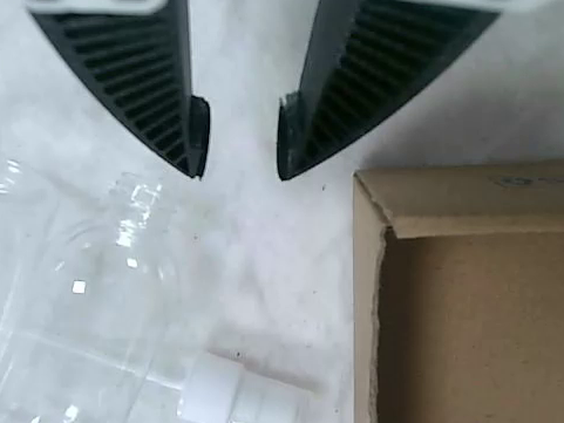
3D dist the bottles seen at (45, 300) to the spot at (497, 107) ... 160 mm
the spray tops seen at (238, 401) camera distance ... 174 mm
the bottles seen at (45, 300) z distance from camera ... 180 mm
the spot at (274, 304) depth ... 182 mm
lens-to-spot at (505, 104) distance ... 163 mm
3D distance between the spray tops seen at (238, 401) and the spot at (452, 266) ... 83 mm
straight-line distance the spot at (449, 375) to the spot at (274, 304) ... 66 mm
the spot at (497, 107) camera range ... 164 mm
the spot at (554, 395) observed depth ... 191 mm
